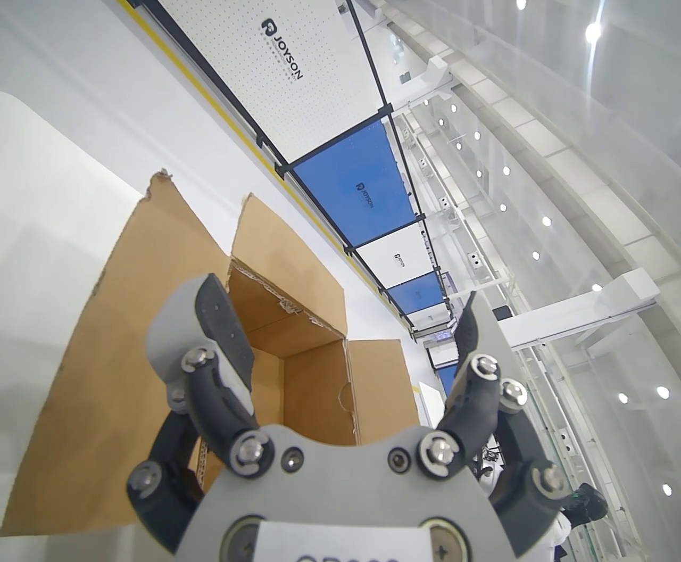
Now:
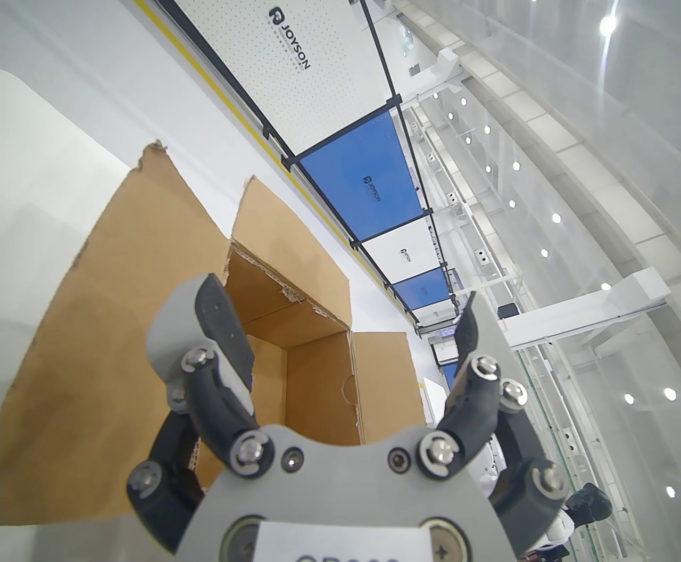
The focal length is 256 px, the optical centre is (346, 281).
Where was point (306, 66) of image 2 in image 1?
[299, 76]
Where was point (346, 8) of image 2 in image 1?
[336, 18]
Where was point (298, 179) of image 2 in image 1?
[292, 187]
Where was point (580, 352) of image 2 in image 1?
[573, 353]
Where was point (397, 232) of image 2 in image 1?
[390, 238]
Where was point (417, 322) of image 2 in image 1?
[412, 327]
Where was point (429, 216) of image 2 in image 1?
[421, 221]
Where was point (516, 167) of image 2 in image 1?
[506, 172]
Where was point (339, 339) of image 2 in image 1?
[335, 348]
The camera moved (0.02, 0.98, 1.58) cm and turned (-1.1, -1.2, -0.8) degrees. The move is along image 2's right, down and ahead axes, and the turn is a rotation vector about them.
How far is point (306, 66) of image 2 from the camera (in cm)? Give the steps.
Same point in image 1: (299, 76)
Lens distortion: too large to triangulate
Estimated depth ≈ 180.6 cm
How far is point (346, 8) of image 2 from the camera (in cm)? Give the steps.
Same point in image 1: (336, 18)
Lens distortion: too large to triangulate
Estimated depth ≈ 154.7 cm
